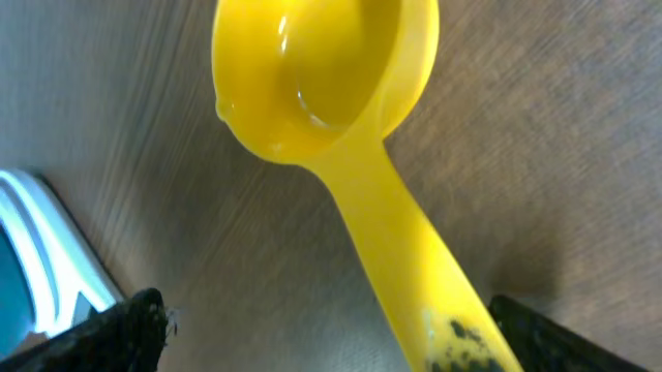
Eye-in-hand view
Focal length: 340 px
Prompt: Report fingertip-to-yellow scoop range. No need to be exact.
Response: 3 in.

